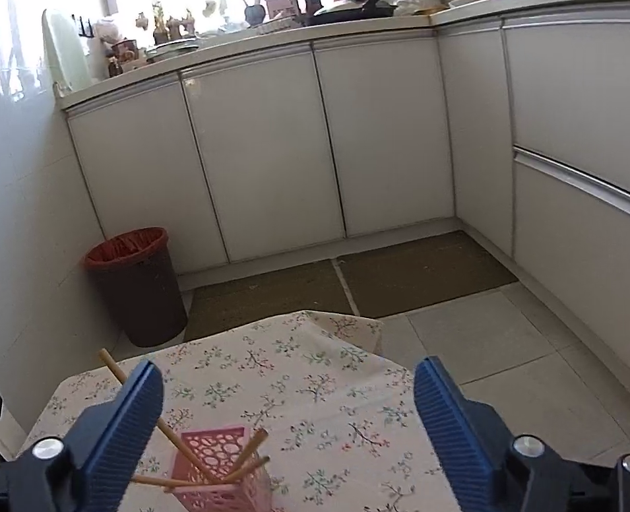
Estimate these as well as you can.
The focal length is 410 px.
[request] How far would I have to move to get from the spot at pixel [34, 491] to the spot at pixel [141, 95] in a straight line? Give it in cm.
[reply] 124.2 centimeters
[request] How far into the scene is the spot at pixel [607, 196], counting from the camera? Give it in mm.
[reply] 607 millimeters
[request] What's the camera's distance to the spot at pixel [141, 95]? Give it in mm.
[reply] 1079 millimeters
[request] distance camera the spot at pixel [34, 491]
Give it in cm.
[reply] 5.7 centimeters
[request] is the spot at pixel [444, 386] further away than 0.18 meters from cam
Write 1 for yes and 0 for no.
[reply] 0
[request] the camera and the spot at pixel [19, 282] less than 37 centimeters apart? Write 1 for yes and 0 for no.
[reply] 0
